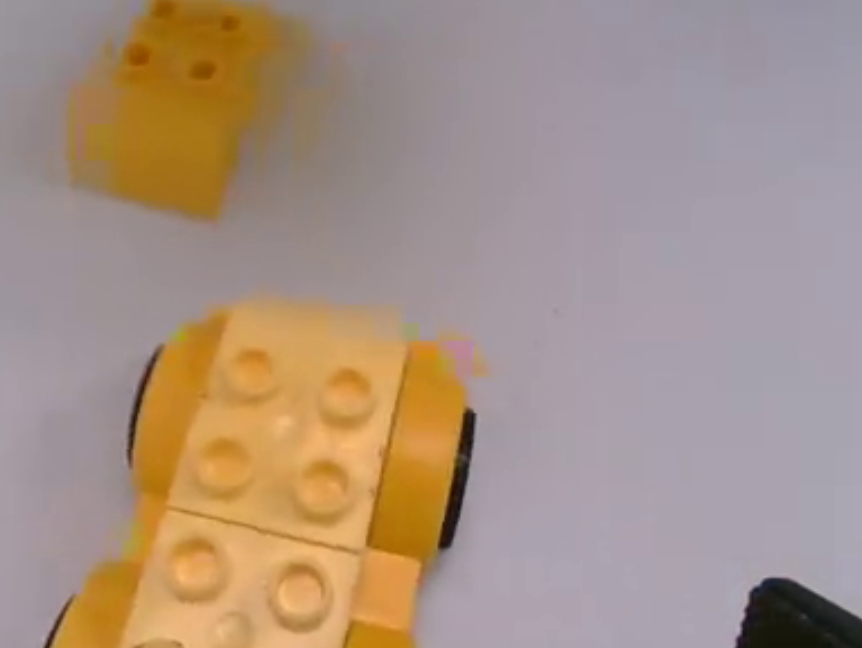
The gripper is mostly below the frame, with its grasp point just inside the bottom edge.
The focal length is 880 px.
- the loose block at (170, 104) in-plane end effector correction: 3.3 centimetres left / 2.7 centimetres up
- the loose block at (170, 104) approach depth from fingertips: 13.0 centimetres
- fingertip-to-wheeled car at (247, 540) distance: 4.1 centimetres
